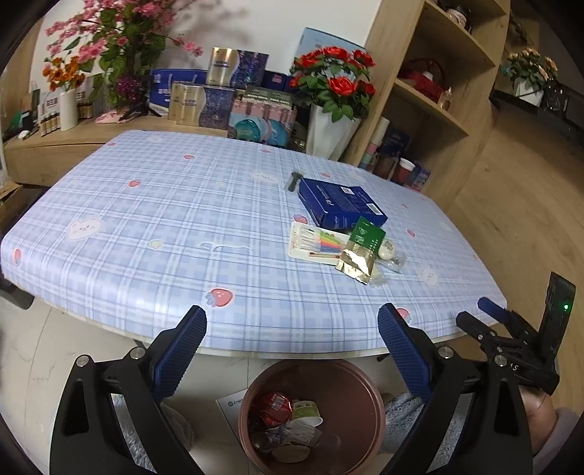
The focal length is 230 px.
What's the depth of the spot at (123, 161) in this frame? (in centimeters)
Maybe 38.3 cm.
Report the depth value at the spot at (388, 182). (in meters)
0.746 m or so.
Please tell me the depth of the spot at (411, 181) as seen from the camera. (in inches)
Its depth is about 34.8 in.
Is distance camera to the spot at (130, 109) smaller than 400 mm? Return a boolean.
False
